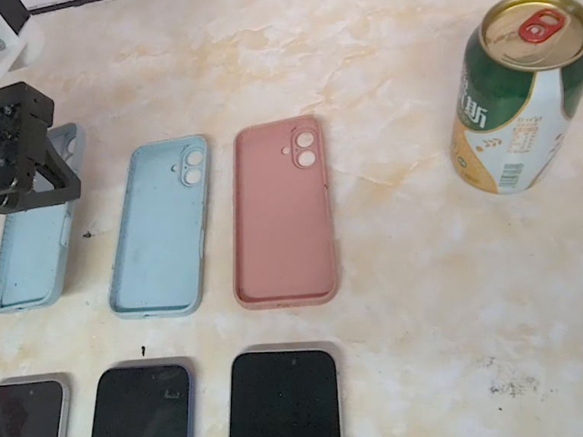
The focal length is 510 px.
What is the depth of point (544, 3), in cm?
28.4
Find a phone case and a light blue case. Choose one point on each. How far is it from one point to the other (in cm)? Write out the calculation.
Phone case: at (282, 188), depth ≈ 40.4 cm
Light blue case: at (156, 285), depth ≈ 39.6 cm
Gap across the image ≈ 12.2 cm
Depth gap = 40.4 - 39.6 = 0.8 cm
Straight-line distance = sqrt(gap across the image^2 + depth gap^2) = sqrt(12.2^2 + 0.8^2) = 12.2 cm
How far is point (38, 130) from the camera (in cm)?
33.4
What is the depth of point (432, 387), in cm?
31.2
